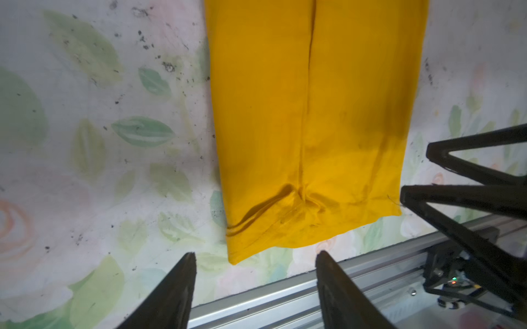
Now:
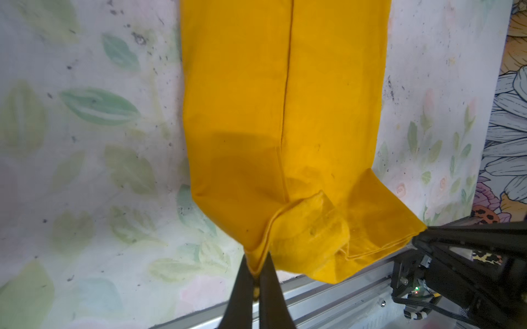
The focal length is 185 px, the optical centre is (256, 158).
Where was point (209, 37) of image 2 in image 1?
[230, 55]
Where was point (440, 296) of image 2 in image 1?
[482, 288]
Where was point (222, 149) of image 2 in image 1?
[247, 158]
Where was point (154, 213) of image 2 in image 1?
[193, 217]
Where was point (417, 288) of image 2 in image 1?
[454, 278]
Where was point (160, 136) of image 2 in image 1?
[192, 151]
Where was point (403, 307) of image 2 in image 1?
[437, 297]
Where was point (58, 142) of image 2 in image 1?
[115, 164]
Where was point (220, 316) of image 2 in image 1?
[254, 298]
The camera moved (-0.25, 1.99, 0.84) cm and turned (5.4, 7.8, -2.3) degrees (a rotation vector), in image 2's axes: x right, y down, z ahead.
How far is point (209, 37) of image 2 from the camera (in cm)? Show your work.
Match in image 1: (230, 55)
Lens distortion: small, but non-square pixels can throw off triangulation
Depth ≈ 12.8 cm
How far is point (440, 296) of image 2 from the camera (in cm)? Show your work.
Match in image 1: (482, 288)
Lens distortion: small, but non-square pixels can throw off triangulation
Depth ≈ 37.2 cm
